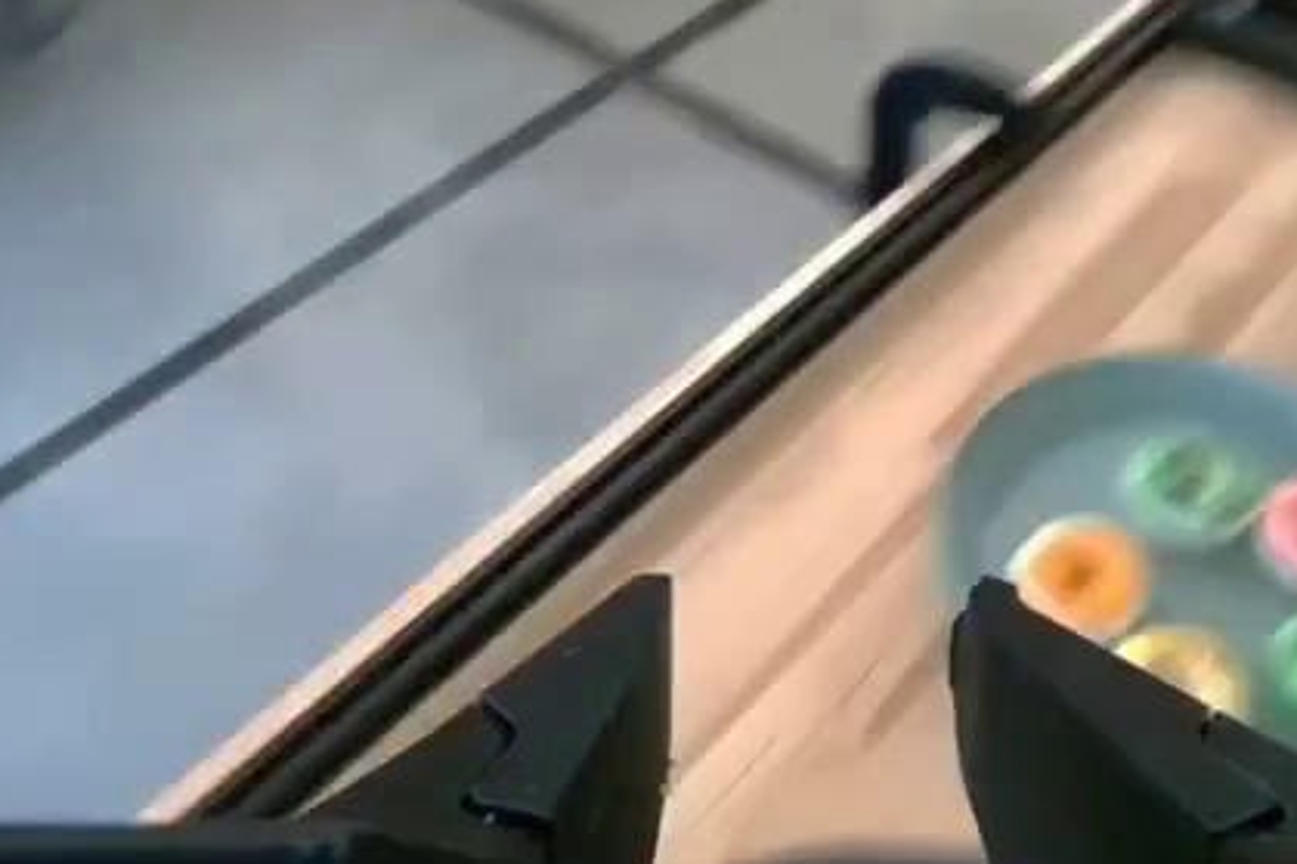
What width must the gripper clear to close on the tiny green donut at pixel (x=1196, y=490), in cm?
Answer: 5.3 cm or so.
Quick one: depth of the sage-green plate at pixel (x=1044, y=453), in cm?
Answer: Somewhere near 42.2 cm.
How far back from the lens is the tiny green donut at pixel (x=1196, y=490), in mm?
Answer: About 409 mm.
